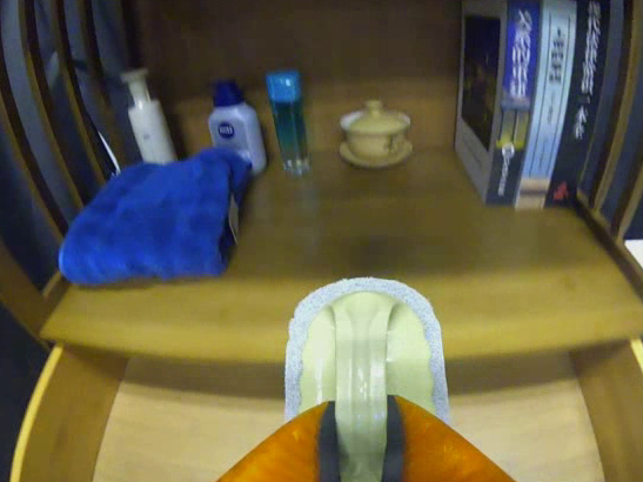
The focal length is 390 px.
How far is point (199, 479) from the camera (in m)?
0.27
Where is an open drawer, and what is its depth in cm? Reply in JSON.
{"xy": [186, 436], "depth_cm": 30.7}
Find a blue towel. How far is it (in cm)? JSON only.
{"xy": [151, 222], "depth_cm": 30.2}
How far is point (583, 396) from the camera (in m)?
0.31
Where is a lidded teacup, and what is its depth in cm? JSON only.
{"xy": [375, 131], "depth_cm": 42.7}
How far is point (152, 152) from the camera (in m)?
0.44
